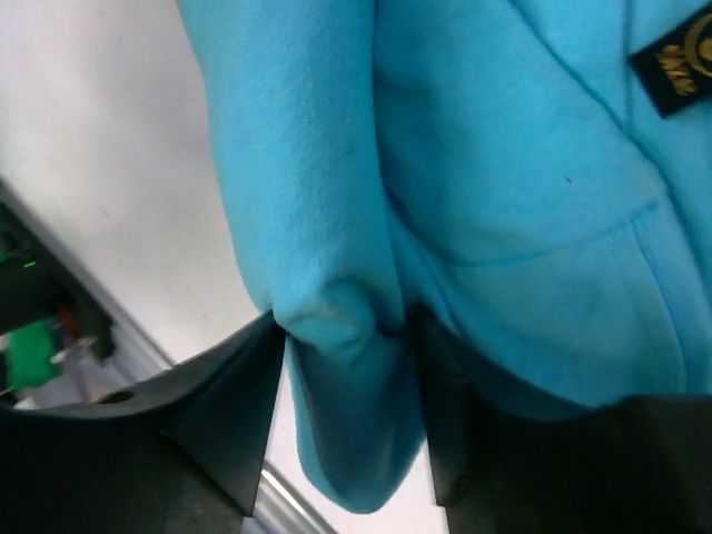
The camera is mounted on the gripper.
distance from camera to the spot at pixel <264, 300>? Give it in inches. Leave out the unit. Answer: 5.1
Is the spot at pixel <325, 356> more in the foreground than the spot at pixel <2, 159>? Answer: Yes.
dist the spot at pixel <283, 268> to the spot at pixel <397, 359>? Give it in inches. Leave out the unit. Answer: 1.8
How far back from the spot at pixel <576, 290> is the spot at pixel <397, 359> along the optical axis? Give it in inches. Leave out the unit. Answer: 0.8
